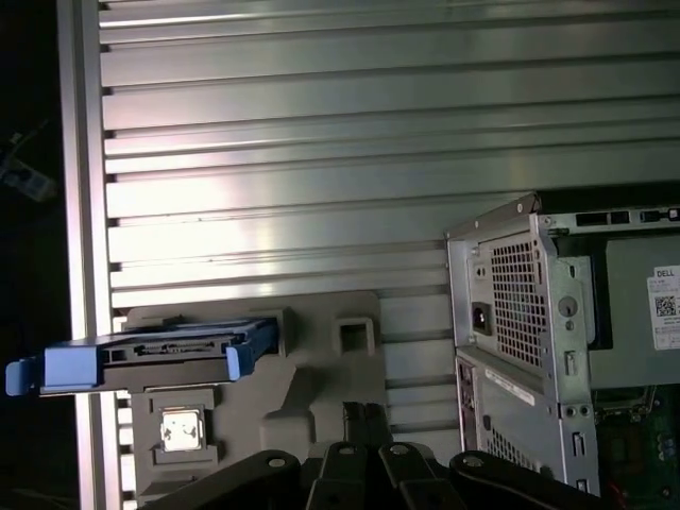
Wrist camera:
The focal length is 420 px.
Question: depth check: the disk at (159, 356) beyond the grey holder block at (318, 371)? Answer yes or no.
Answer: no

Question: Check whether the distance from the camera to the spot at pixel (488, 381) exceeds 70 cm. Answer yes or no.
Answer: no

